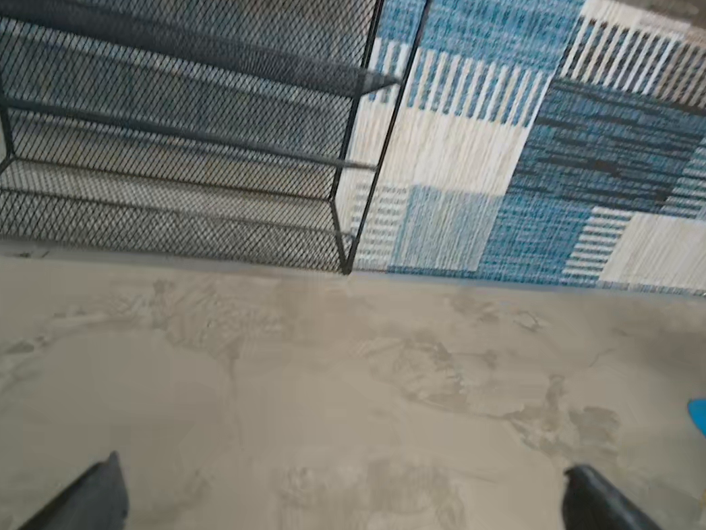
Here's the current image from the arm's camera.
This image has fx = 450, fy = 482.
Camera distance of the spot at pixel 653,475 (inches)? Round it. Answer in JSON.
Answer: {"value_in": 17}
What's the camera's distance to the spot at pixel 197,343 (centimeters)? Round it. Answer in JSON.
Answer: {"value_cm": 42}
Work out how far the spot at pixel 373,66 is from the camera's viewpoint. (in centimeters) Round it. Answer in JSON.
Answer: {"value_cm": 47}
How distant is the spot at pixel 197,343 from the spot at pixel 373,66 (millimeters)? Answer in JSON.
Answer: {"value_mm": 314}
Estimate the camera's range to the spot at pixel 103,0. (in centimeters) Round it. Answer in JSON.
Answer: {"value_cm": 38}
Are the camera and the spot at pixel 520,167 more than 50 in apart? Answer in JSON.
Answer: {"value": false}
